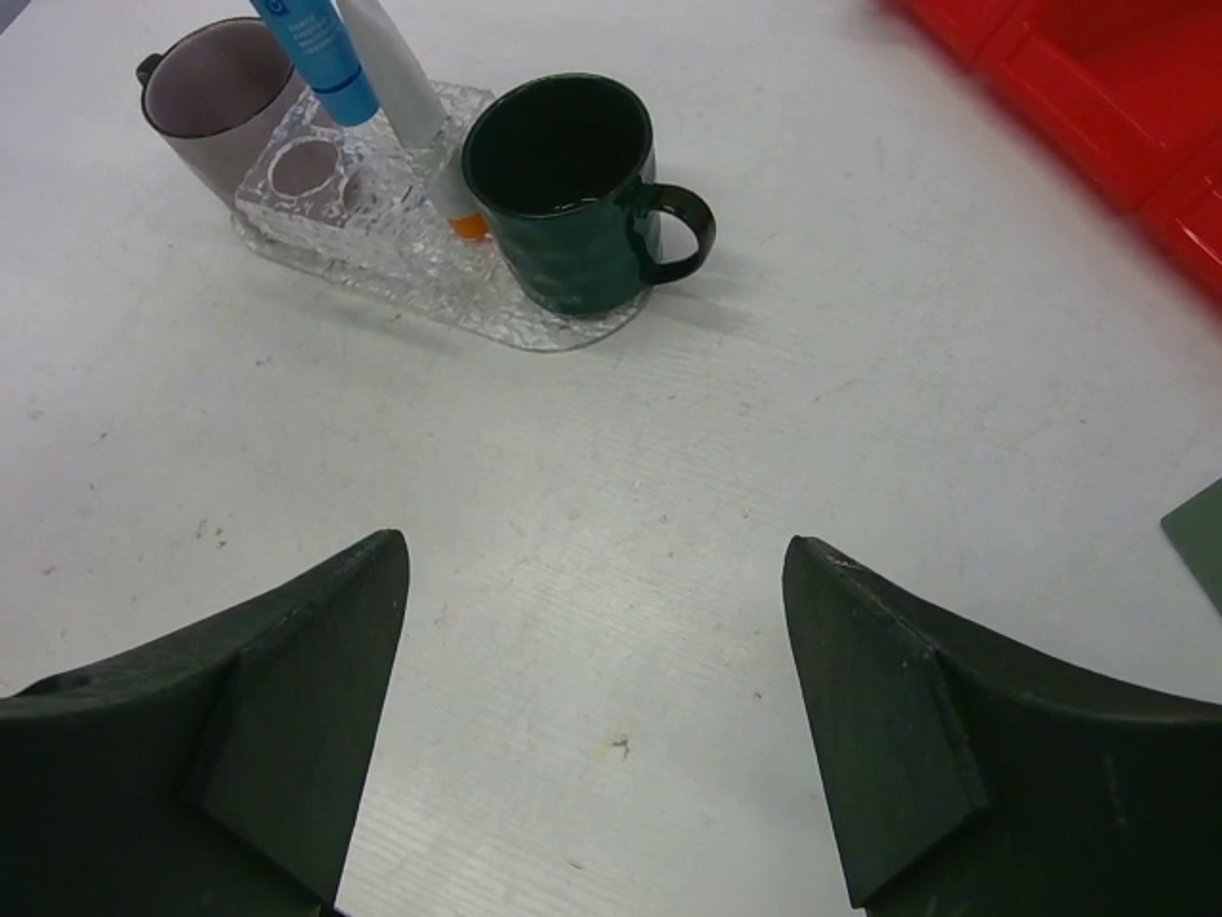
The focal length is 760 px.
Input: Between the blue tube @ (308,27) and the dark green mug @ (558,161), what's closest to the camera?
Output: The blue tube.
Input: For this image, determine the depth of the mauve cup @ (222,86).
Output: Approximately 0.437 m.
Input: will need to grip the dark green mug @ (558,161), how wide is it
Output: Approximately 0.080 m.
